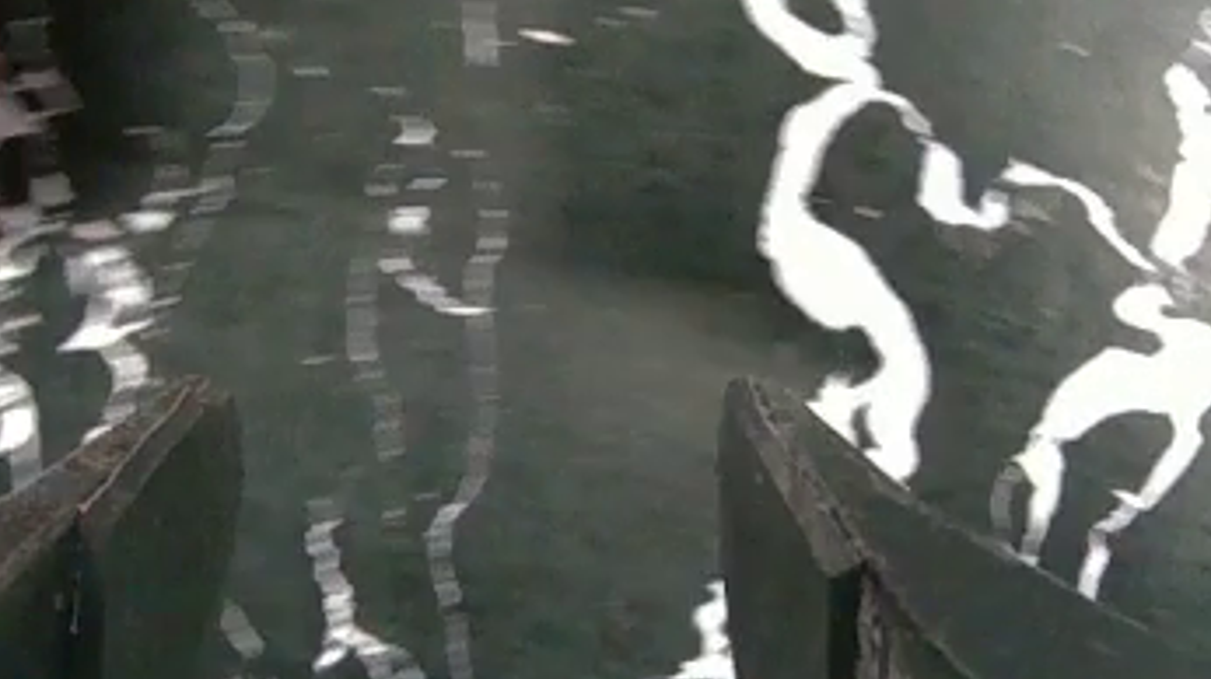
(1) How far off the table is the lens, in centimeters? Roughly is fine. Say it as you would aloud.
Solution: Twenty-one centimetres
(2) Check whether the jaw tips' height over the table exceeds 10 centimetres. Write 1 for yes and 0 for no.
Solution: 0
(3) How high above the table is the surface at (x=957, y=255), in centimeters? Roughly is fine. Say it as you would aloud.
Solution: Zero centimetres
